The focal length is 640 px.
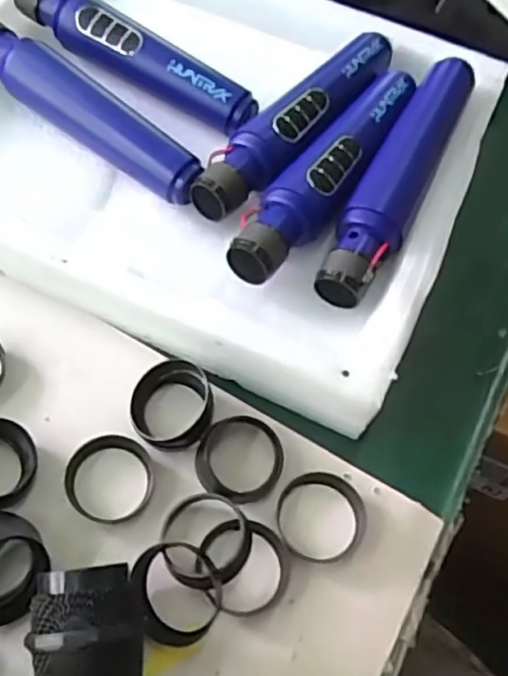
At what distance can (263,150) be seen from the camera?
0.38 m

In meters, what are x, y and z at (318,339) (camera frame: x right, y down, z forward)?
(0.033, 0.001, 0.343)

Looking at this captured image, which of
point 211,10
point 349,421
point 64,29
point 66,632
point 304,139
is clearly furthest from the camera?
point 211,10

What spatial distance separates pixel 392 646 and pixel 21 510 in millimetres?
189

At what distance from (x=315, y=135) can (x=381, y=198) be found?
59 millimetres

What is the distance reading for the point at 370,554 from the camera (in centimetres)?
32.3

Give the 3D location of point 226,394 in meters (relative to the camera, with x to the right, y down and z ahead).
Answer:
(-0.016, 0.031, 0.354)

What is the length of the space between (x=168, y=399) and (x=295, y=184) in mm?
139

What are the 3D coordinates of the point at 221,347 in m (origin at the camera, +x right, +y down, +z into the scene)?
(-0.017, 0.005, 0.332)

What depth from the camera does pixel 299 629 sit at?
30.1cm

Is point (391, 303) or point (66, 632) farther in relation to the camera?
point (391, 303)

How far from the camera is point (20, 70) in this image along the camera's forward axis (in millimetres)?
406

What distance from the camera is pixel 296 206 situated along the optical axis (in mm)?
359

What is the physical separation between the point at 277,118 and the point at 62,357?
0.19 meters

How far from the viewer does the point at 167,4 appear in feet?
1.64

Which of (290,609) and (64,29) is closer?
(290,609)

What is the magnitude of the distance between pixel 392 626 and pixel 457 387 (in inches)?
5.40

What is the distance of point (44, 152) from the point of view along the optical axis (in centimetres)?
41.1

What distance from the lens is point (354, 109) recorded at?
410 millimetres

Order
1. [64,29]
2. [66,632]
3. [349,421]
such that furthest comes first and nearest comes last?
[64,29] > [349,421] > [66,632]

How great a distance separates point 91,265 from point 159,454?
107 mm

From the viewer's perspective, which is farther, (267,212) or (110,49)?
(110,49)

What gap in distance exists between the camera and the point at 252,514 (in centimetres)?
32.9
